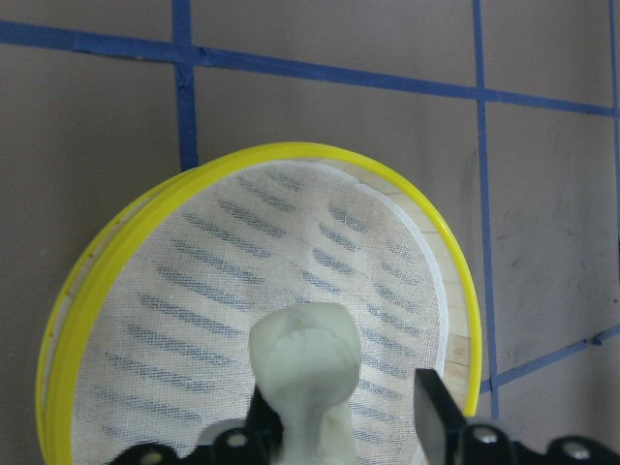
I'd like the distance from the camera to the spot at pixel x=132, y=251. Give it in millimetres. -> ~161 mm
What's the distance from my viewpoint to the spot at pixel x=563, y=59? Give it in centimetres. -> ~42.5 cm
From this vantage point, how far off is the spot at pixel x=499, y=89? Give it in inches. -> ~14.6 in
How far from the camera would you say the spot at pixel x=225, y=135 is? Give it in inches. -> ~9.5 in
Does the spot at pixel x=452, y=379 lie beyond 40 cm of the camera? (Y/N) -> N
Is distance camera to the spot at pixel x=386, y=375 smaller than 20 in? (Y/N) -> Y
